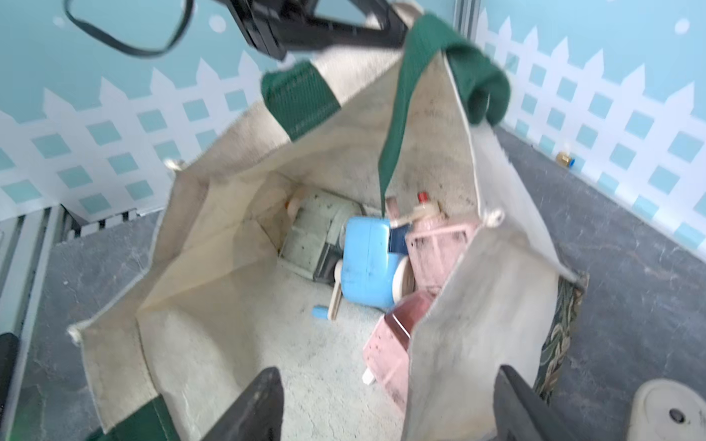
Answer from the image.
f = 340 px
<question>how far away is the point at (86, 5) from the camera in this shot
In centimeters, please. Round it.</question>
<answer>42 centimeters</answer>
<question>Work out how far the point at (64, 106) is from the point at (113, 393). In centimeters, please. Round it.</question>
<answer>41 centimeters</answer>
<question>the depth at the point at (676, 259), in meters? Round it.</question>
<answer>0.38 meters</answer>
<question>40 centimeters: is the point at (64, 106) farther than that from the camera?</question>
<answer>Yes</answer>
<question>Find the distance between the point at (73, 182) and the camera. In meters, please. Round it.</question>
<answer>0.53 meters</answer>
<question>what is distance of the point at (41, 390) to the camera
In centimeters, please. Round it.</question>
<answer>36 centimeters</answer>
